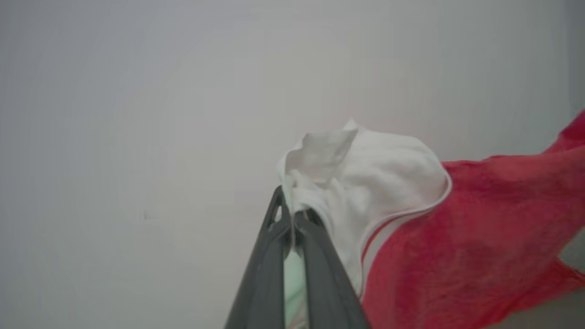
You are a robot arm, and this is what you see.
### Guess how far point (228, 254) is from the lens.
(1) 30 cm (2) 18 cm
(1) 30 cm

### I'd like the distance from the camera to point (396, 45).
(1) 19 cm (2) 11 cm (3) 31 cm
(3) 31 cm

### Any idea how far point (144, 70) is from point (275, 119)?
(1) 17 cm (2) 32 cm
(1) 17 cm

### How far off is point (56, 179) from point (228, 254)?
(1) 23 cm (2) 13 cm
(1) 23 cm

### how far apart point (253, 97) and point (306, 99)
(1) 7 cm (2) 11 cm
(1) 7 cm

